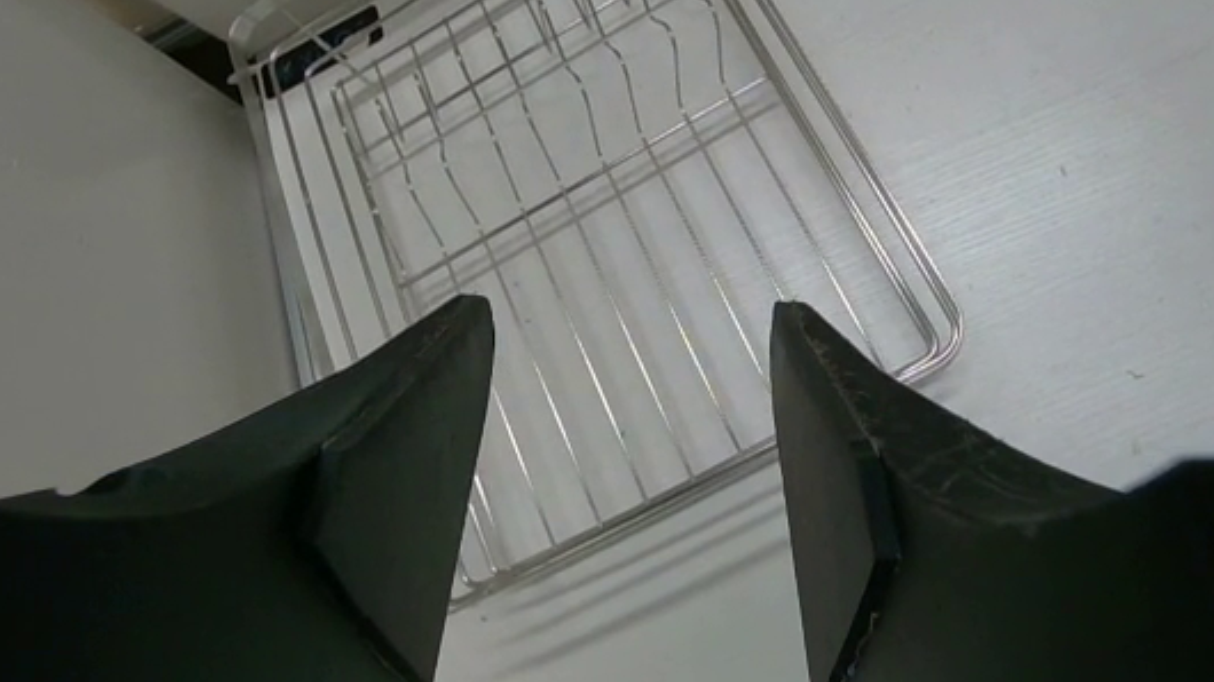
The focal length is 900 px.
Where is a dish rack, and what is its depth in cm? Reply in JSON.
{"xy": [541, 97], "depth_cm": 62.3}
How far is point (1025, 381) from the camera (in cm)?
47.7
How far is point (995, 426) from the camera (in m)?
0.476
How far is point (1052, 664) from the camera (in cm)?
4.7
